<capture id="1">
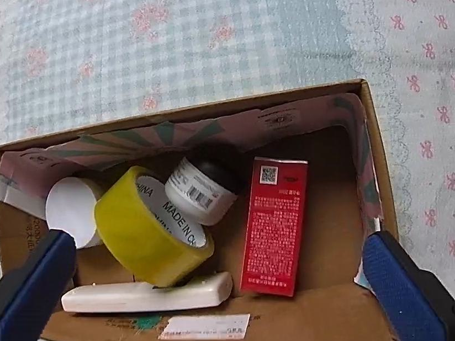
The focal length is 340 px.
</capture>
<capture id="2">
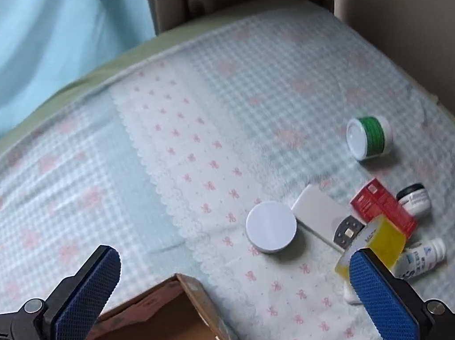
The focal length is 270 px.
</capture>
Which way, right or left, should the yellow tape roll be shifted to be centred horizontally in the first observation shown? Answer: right
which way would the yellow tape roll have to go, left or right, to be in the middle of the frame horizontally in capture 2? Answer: left
